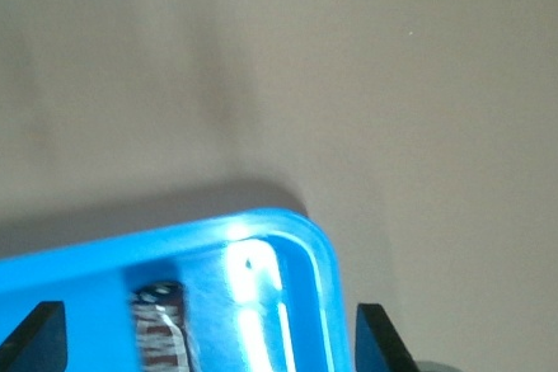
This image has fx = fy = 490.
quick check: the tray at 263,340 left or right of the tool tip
Right
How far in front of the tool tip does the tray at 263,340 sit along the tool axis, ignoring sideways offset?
10.7 centimetres
